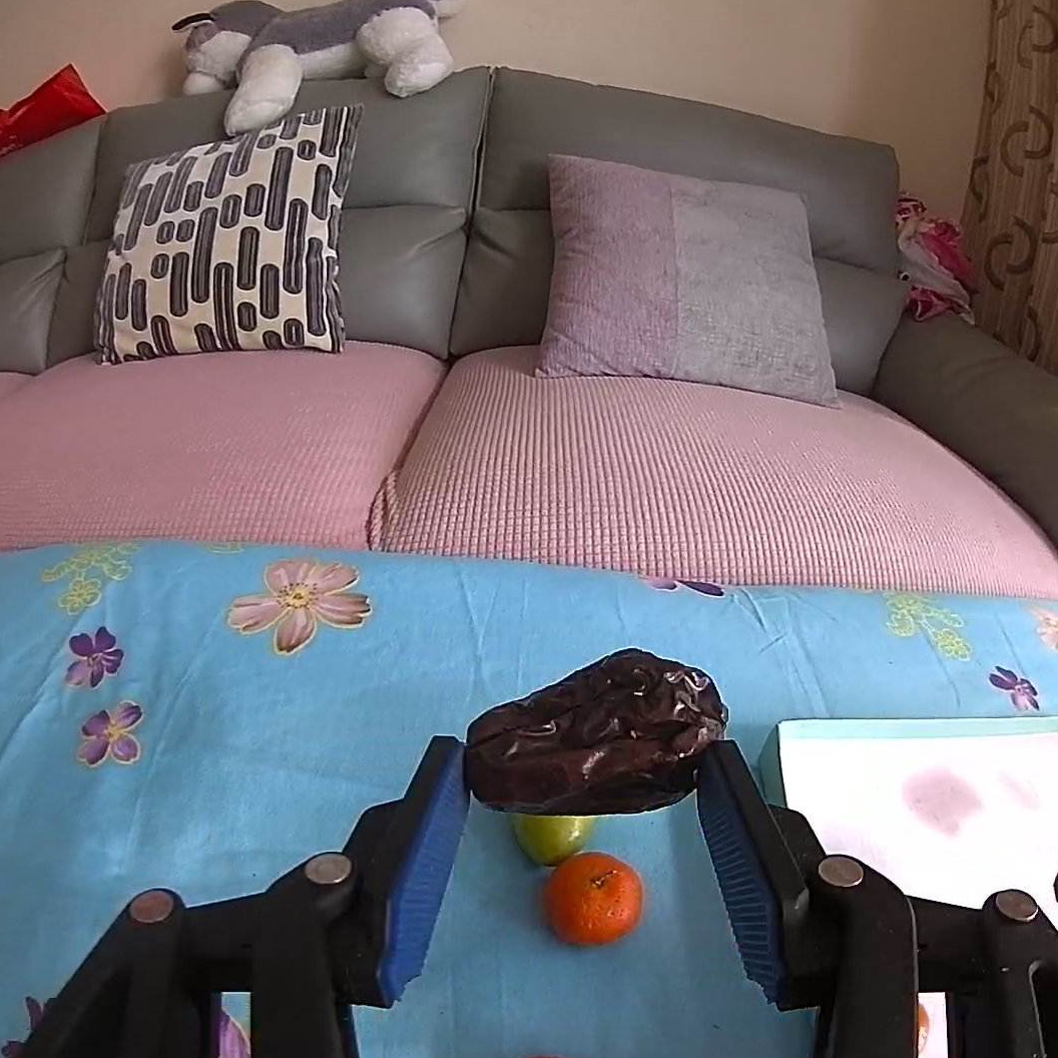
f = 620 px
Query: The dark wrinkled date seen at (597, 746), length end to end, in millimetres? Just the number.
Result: 52
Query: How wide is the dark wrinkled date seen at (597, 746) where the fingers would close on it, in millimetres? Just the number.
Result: 30
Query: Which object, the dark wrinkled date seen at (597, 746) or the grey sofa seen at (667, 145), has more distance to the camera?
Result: grey sofa
